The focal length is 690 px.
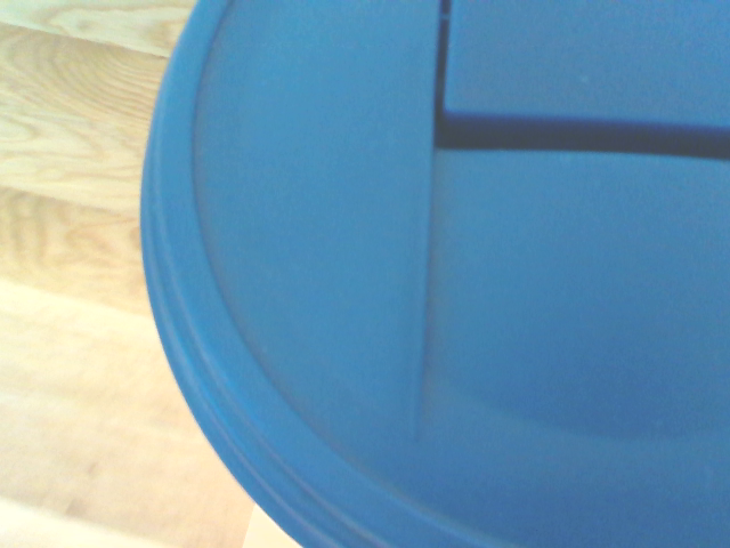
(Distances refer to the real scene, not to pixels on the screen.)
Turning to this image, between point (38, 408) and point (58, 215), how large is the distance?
0.340ft

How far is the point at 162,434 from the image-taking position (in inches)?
13.41

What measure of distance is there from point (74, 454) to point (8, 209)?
0.458 feet

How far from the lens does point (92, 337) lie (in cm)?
35.7

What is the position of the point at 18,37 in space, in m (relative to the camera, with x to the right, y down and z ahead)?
(-0.208, -0.138, 0.416)

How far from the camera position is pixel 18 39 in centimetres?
41.6

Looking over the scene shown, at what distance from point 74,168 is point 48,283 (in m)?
0.07

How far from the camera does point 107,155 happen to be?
0.39 m

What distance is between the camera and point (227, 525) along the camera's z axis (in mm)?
326

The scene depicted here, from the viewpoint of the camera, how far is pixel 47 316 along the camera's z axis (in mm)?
360

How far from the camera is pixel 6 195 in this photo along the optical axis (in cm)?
38.2

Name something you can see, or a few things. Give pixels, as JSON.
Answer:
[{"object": "dark blue lid", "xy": [456, 285]}]

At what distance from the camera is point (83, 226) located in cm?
37.8

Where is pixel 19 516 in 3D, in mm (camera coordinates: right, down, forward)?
(-163, 117, 328)

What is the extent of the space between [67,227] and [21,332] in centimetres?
6.0
